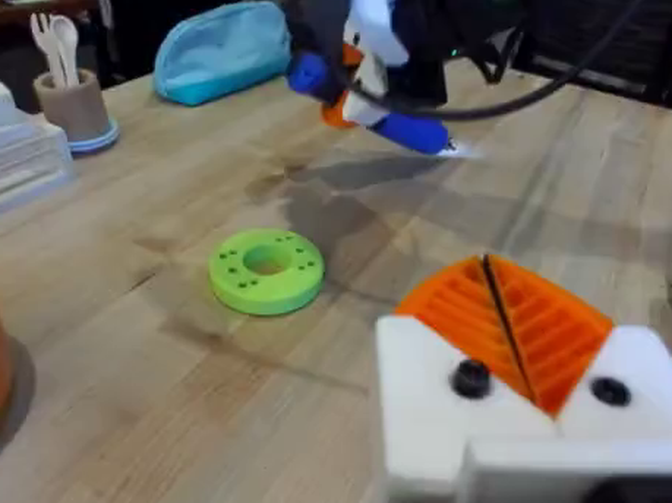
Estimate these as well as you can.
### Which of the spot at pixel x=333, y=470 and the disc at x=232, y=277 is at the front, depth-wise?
Closer: the spot at pixel x=333, y=470

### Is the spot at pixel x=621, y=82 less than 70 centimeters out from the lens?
Nope

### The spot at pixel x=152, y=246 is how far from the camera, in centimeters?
The depth is 45.3 centimeters.

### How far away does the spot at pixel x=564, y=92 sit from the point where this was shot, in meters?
I'd say 0.824 meters.

